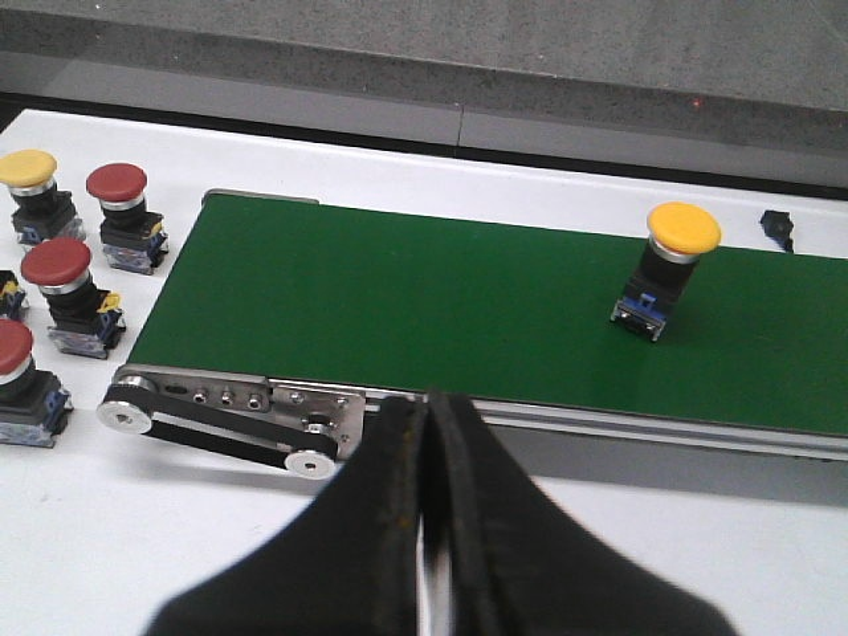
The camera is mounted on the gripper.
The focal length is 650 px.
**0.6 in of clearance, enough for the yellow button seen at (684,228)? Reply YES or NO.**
NO.

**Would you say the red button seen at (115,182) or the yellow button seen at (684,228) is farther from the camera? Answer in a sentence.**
Seen from the camera, of the red button seen at (115,182) and the yellow button seen at (684,228) the further one is the red button.

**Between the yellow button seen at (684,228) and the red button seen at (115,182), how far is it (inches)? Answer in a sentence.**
The actual distance between the red button seen at (115,182) and the yellow button seen at (684,228) is close to 14.0 in.

